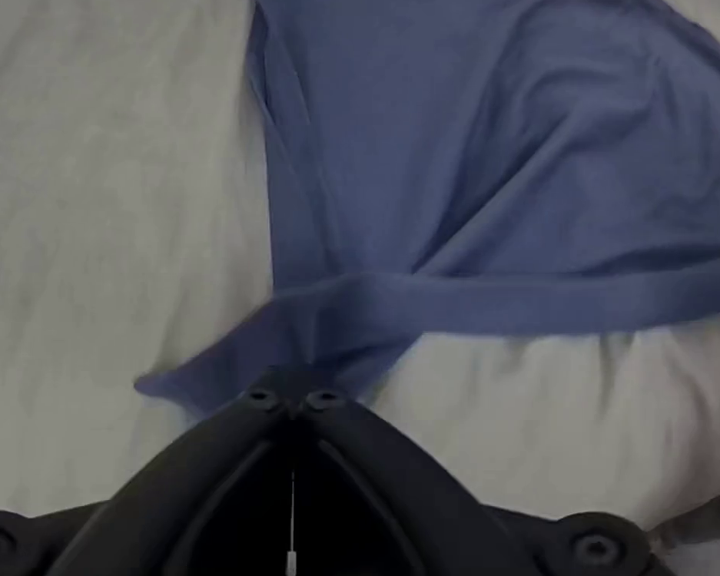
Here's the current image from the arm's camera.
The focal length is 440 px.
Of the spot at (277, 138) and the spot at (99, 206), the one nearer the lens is the spot at (99, 206).
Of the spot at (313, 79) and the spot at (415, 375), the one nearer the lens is the spot at (415, 375).
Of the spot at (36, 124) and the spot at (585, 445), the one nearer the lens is the spot at (585, 445).
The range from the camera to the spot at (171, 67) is 0.261 m.
